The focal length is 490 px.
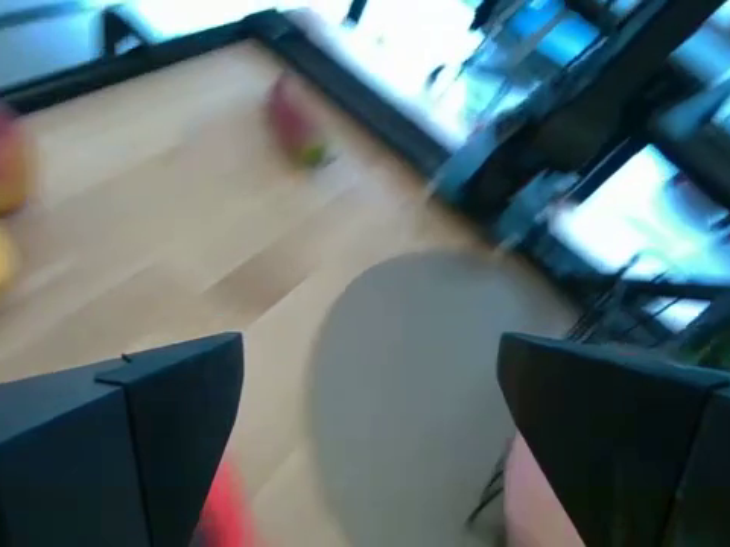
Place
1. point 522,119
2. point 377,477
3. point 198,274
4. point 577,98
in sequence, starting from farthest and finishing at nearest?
point 522,119 → point 577,98 → point 198,274 → point 377,477

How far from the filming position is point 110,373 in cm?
6.6

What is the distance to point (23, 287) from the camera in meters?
0.350

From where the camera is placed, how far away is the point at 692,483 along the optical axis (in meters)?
0.065

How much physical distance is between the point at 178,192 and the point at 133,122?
4.06 inches

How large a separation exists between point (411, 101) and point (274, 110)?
0.744ft

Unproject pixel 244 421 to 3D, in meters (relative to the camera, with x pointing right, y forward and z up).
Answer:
(-0.091, 0.362, -0.112)

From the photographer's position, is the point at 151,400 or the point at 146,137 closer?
the point at 151,400

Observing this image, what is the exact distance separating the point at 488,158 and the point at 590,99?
0.409 feet

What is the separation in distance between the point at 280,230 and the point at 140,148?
0.163 meters

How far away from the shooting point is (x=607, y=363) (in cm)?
7.9

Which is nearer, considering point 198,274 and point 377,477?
point 377,477

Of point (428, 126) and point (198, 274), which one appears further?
point (428, 126)

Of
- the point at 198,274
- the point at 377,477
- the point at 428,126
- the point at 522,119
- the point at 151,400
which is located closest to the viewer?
the point at 151,400

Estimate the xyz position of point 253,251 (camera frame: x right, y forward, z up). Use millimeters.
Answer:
(-107, 461, 21)

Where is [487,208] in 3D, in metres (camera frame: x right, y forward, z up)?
(0.146, 0.608, 0.078)

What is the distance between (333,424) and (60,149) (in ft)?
1.162

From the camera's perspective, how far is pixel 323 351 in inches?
16.79

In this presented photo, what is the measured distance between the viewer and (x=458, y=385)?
0.464 meters

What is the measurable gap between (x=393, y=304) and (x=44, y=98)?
39.4cm

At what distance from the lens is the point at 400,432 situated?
0.410 metres

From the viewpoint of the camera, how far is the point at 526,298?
0.576m

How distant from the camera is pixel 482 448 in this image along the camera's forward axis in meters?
0.432
